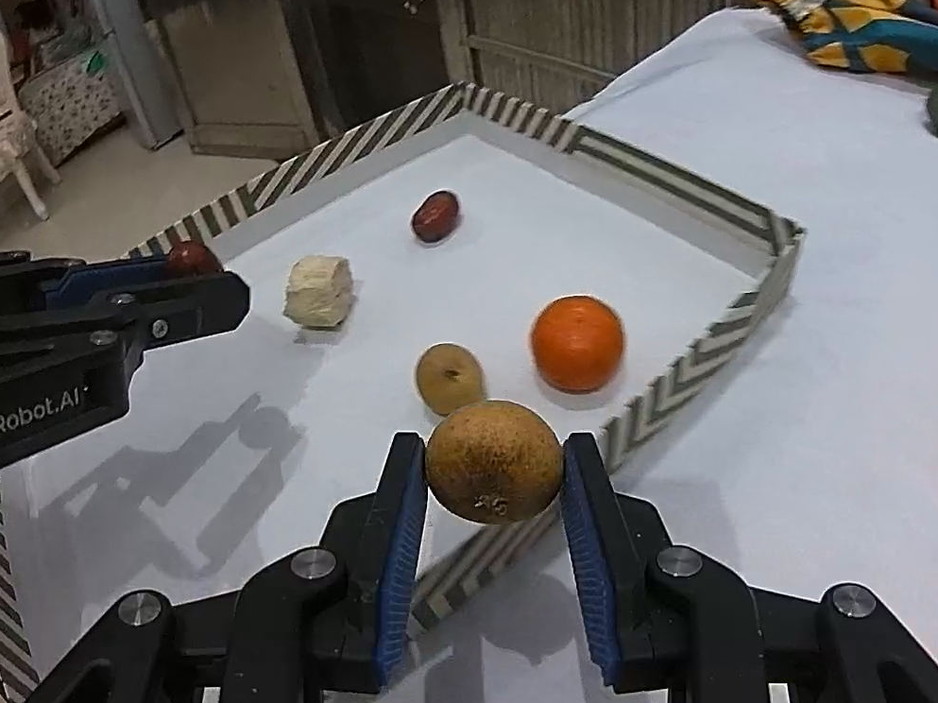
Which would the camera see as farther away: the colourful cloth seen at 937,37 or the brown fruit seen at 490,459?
The colourful cloth is the farther one.
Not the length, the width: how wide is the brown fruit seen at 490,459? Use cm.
2.7 centimeters or so.
